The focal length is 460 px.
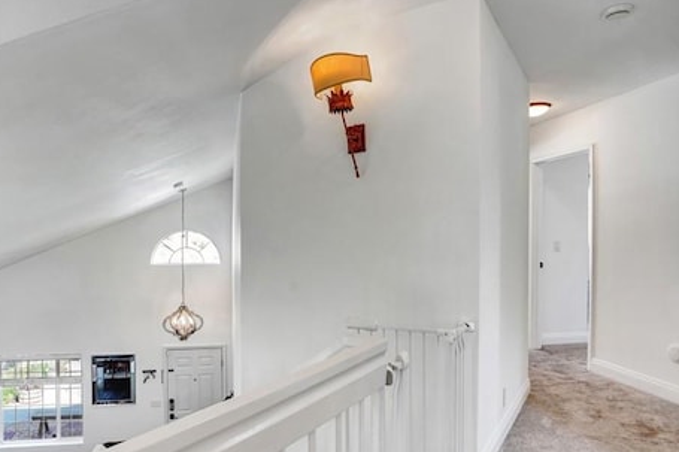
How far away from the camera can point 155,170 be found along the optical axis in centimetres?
443

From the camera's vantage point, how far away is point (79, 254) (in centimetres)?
729

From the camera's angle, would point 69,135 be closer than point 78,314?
Yes

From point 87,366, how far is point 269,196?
19.7ft

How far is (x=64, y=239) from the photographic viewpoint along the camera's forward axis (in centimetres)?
664

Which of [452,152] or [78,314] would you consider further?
[78,314]

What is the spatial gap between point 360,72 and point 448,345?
4.92ft

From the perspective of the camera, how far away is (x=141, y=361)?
7.49 metres

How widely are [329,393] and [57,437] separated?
334 inches

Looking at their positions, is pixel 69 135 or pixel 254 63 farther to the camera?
pixel 254 63

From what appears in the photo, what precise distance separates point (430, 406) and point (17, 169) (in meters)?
2.72

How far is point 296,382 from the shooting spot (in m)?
1.00

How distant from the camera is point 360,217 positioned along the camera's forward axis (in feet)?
9.45

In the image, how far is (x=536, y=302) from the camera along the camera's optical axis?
17.7 feet

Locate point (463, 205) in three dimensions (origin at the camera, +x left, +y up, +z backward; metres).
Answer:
(-0.64, 0.11, -2.49)

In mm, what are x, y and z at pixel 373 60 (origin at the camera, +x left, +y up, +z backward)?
(-195, 988, -2806)

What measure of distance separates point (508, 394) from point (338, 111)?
6.98ft

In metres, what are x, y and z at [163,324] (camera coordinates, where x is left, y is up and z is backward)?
(3.01, -1.68, -7.58)

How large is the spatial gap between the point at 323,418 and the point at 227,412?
0.36m

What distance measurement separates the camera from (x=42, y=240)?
567 centimetres

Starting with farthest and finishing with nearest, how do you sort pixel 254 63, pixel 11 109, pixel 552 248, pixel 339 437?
pixel 552 248 → pixel 254 63 → pixel 11 109 → pixel 339 437

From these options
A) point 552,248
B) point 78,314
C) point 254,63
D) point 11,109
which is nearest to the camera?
point 11,109

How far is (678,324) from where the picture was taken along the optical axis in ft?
12.1
